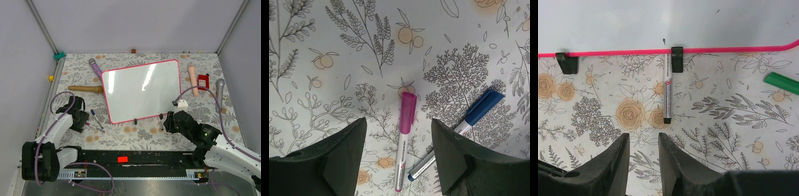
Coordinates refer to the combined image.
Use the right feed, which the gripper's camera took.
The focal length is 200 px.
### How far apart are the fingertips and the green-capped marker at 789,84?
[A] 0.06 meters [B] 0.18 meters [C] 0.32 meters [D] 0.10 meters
[B]

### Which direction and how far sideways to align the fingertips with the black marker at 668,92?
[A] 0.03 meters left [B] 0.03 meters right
[B]

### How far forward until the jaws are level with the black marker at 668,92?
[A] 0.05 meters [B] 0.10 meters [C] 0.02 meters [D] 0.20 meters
[B]

